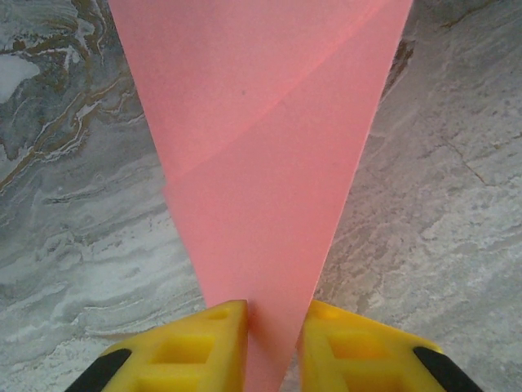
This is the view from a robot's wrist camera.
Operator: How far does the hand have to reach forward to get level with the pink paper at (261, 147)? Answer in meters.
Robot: 0.040 m.
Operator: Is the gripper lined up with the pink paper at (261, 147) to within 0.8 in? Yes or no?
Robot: No.
